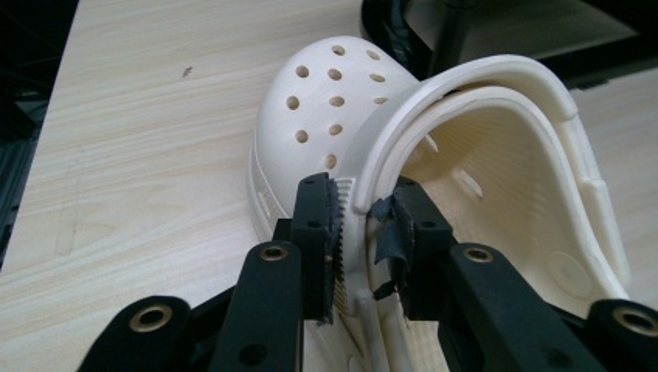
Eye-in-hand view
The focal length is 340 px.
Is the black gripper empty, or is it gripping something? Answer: The gripper is gripping something between its jaws.
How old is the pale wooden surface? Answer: Can't tell from the photo.
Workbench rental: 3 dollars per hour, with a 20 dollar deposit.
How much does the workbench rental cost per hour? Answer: The workbench rental costs 3 dollars per hour.
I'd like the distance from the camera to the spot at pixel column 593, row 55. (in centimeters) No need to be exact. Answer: 26 cm
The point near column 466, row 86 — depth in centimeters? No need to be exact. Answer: 9 cm
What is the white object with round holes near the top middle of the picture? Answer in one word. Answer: Shoe
